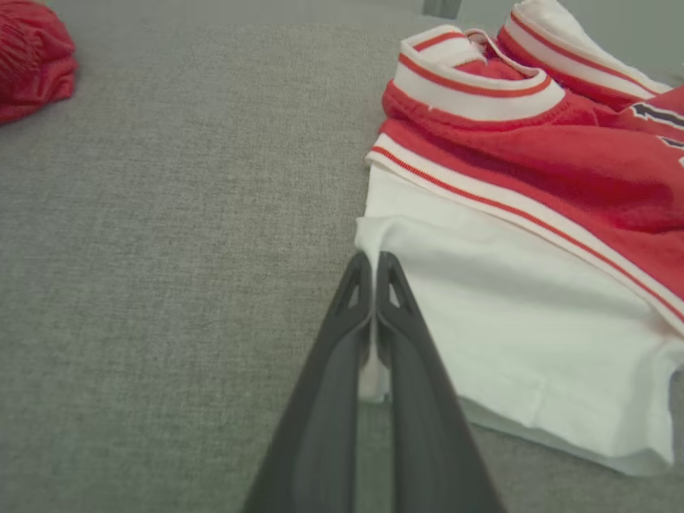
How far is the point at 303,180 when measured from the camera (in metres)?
0.15

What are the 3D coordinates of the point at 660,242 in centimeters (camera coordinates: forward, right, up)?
(14.4, 14.4, 0.6)

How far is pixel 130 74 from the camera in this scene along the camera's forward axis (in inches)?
7.46

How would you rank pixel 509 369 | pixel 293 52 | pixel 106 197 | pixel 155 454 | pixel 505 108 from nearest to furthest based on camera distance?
1. pixel 155 454
2. pixel 509 369
3. pixel 106 197
4. pixel 505 108
5. pixel 293 52

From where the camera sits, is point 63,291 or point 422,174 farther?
point 422,174

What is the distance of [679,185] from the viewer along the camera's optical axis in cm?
14.1

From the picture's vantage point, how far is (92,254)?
0.415 ft

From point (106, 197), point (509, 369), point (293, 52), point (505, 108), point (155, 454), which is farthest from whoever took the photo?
point (293, 52)

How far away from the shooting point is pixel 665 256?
14.1 centimetres

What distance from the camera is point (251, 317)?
0.12 meters

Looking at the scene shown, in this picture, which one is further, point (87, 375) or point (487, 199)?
point (487, 199)

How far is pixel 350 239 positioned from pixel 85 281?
94mm

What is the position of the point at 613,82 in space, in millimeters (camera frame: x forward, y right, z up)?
(212, 182, 117)

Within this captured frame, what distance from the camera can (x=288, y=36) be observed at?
0.24 metres

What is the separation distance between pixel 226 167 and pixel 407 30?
0.707 ft

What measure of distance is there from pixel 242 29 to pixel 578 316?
26.5 cm

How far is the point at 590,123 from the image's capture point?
176 mm

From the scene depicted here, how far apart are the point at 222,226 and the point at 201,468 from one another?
0.267 feet

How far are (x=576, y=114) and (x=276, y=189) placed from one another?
0.524ft

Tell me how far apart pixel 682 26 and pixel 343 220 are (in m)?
0.92

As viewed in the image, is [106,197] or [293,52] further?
[293,52]

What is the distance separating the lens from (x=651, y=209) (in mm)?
147

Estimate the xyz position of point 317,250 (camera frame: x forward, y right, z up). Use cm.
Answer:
(13.6, -0.9, 0.2)
